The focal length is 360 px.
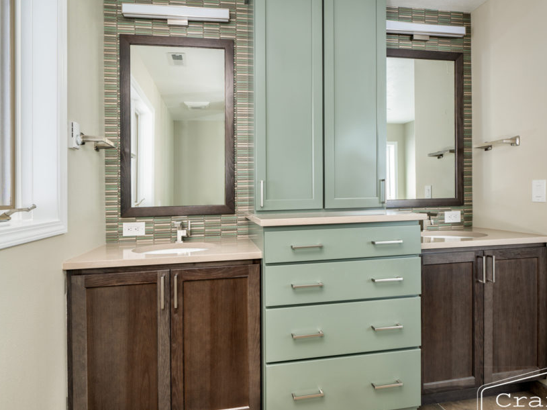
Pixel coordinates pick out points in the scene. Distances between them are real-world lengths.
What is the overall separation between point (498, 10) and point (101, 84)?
2.60 m

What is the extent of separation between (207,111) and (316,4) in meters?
0.90

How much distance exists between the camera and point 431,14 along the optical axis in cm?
256

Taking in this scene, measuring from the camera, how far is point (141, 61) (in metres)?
2.25

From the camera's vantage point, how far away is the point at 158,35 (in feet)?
7.39

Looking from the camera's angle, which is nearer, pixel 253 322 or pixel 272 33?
pixel 253 322

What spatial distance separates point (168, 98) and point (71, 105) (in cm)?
68

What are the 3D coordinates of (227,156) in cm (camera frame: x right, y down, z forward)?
(-29, -31, 231)

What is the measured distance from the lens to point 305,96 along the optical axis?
6.80ft

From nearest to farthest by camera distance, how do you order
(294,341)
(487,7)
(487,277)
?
1. (294,341)
2. (487,277)
3. (487,7)

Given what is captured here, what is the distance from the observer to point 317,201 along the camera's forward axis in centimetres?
210

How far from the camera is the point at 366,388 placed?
5.68ft

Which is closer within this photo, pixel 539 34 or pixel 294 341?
pixel 294 341

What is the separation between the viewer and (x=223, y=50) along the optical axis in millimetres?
2309

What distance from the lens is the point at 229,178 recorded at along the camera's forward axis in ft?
7.57

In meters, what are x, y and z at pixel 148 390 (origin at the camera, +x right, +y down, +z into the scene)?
(-0.57, 0.86, 1.67)

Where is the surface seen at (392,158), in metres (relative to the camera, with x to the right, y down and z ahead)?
(0.83, -0.33, 2.46)

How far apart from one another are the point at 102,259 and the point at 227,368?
78 centimetres

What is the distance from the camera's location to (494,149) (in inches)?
94.4

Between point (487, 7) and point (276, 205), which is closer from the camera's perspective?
point (276, 205)

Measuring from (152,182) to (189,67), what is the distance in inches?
30.1

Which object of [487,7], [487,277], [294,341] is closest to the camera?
[294,341]

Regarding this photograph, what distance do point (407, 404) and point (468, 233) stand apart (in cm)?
119
